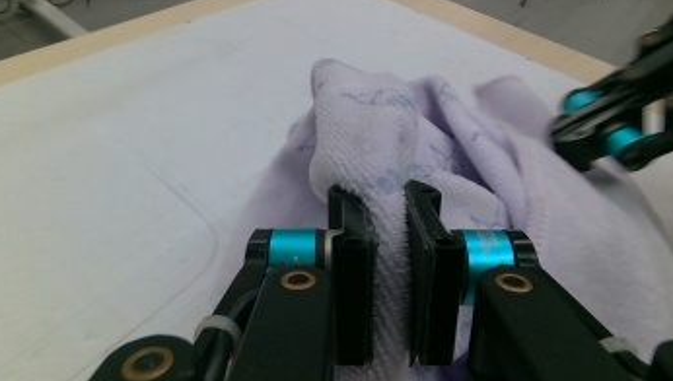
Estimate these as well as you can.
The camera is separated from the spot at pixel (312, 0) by 44.9 cm.
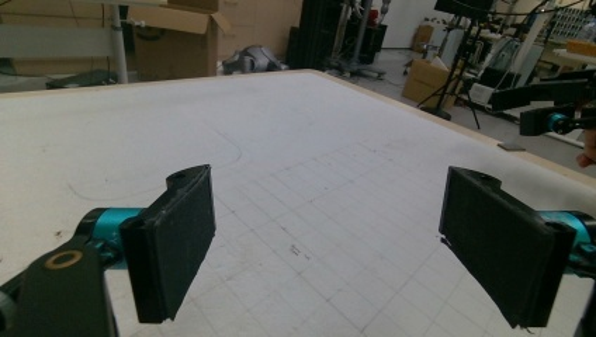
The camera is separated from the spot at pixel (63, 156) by 25.2 cm.
